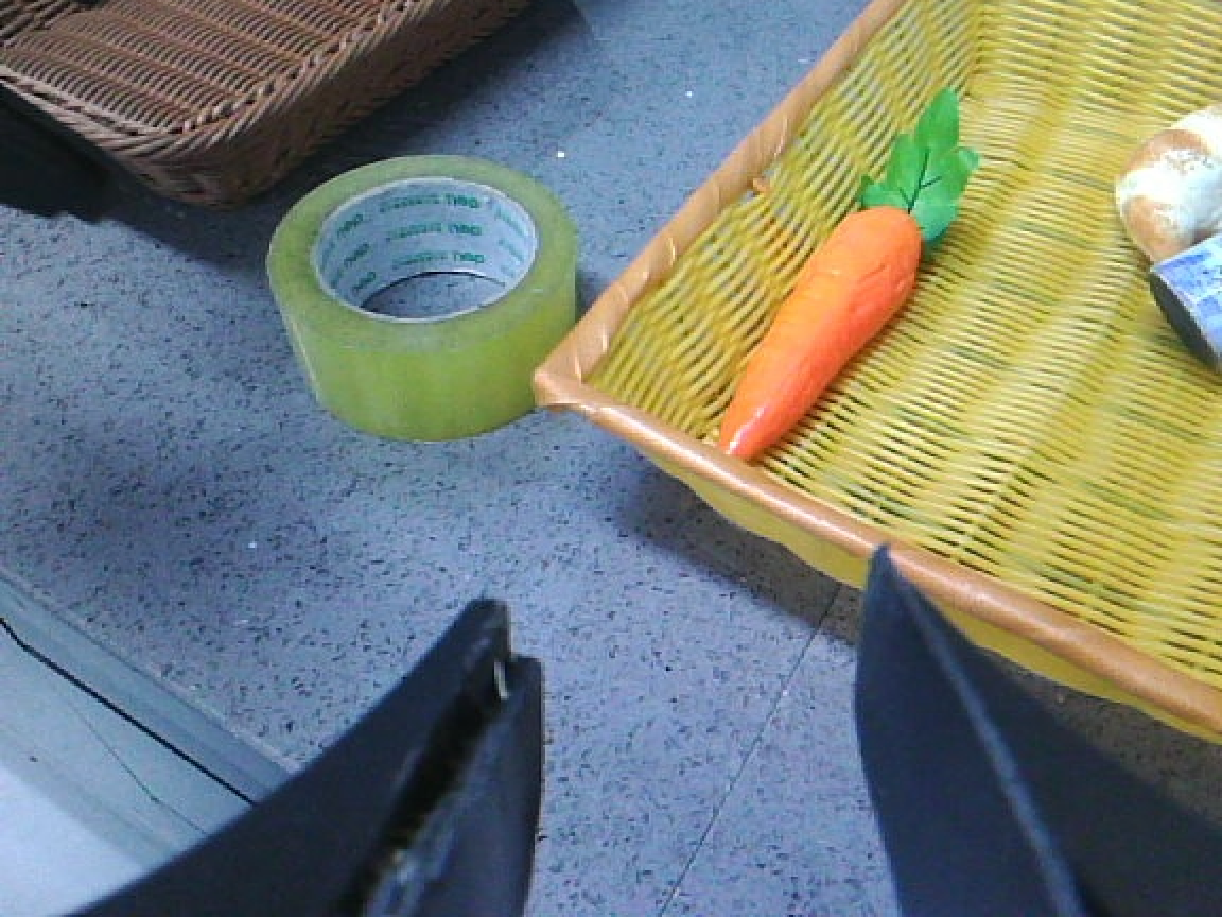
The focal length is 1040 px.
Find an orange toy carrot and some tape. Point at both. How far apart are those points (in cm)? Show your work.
Orange toy carrot: at (856, 281), depth ≈ 39.0 cm
Tape: at (385, 226), depth ≈ 42.0 cm
Difference in the image plane ≈ 18.6 cm
Depth difference = 42.0 − 39.0 = 3.0 cm
Straight-line distance = √(difference in the image plane² + depth difference²) = √(18.6² + 3.0²) = 18.8 cm
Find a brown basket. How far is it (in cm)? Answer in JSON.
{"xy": [276, 15], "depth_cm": 55.9}
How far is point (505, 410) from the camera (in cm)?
38.7
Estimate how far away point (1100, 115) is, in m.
0.53
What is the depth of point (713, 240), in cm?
38.0
